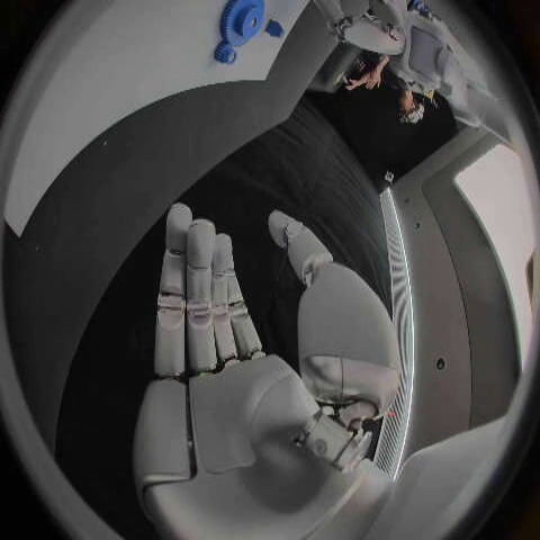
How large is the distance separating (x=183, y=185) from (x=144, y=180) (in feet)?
0.408

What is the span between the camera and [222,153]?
13.06 inches

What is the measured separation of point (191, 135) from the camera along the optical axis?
185mm

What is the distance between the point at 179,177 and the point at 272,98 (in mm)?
319

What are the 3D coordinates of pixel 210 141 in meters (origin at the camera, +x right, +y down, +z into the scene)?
(-0.107, -0.201, 0.247)

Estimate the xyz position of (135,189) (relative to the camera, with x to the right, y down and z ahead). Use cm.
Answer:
(-17.1, -8.4, 14.6)

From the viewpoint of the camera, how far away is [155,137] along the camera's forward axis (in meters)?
0.125

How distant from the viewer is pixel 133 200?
0.503 ft

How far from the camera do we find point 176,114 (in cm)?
12.8

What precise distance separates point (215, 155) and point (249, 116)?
0.118 metres

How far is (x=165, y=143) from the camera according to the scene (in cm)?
14.8

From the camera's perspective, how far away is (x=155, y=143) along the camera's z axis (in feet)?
0.432

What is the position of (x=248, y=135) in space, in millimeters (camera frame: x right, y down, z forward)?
(-53, -326, 394)

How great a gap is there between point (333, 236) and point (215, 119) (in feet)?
3.528

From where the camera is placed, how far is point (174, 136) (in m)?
0.154

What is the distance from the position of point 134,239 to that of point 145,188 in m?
0.086

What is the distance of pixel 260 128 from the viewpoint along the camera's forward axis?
43.6 cm
